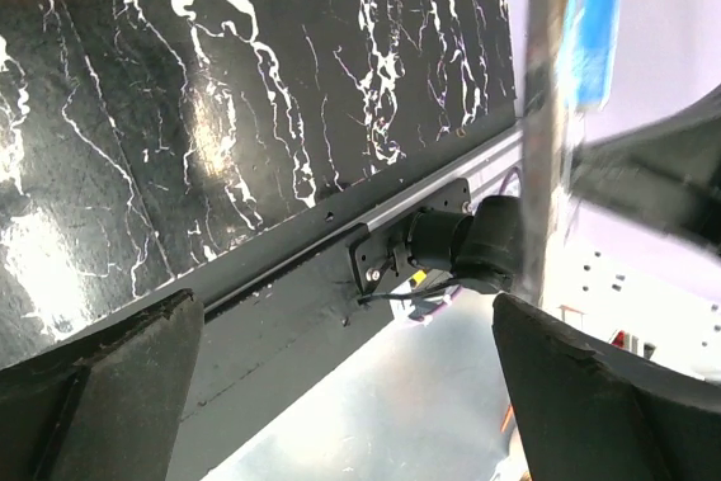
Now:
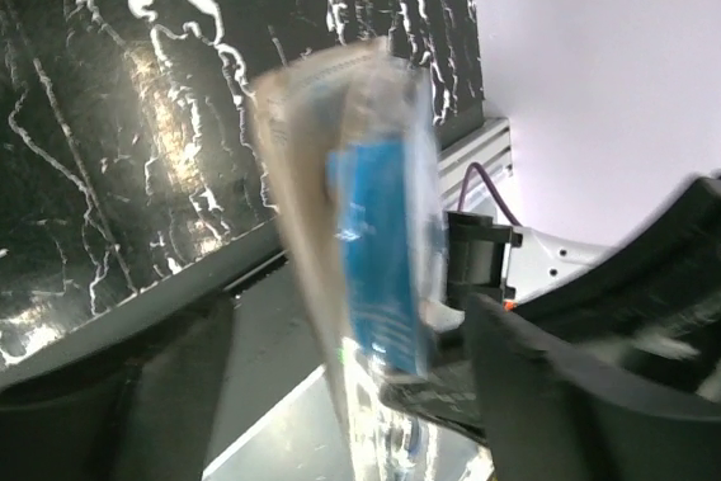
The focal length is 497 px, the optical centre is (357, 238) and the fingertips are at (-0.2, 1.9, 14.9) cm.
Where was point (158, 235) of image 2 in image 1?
[195, 223]
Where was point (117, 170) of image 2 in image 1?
[158, 161]
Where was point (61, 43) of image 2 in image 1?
[110, 41]
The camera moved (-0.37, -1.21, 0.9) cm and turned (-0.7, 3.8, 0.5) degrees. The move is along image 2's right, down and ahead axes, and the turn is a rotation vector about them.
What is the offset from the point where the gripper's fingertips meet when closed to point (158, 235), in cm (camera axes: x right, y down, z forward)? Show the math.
Same point in image 1: (195, 223)
Lens distortion: small
Without the rotation = (195, 223) rotated by (0.7, -3.8, -0.5) degrees = (157, 218)
Disparity in y = 218 - 235 = -17 px
Pixels from centre = 218 - 238 = -20 px
Depth = (focal length · move down - pixels from centre · move ahead) / disparity = (497 · (-1.21) - (-20) · 0.9) / (-17) = (-601.37 - (-18)) / (-17) = -583.37 / (-17) = 34.3 cm
Right of the camera = (x - centre x) · depth / focal length = (158 - 357) · 34.3 / 497 = -13.7 cm
Down from the camera = (y - centre y) · depth / focal length = (235 - 238) · 34.3 / 497 = -0.2 cm
From the fingertips = (right, down, depth) - fingertips = (-13.7, -0.2, 34.3) - (-0.2, 1.9, 14.9) = (-13.5, -2.1, 19.4) cm
Between the fingers? no
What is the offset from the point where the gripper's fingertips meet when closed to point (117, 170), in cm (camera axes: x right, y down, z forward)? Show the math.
Same point in image 1: (158, 161)
Lens distortion: small
Without the rotation = (158, 161) rotated by (0.7, -3.8, -0.5) degrees = (117, 154)
Disparity in y = 154 - 170 = -16 px
Pixels from centre = 154 - 238 = -84 px
Depth = (focal length · move down - pixels from centre · move ahead) / disparity = (497 · (-1.21) - (-84) · 0.9) / (-16) = (-601.37 - (-75.6)) / (-16) = -525.77 / (-16) = 32.9 cm
Right of the camera ≈ -16.0 cm
Down from the camera ≈ -4.5 cm
From the fingertips = (right, down, depth) - fingertips = (-16.0, -4.5, 32.9) - (-0.2, 1.9, 14.9) = (-15.8, -6.4, 18.0) cm
Between the fingers? no
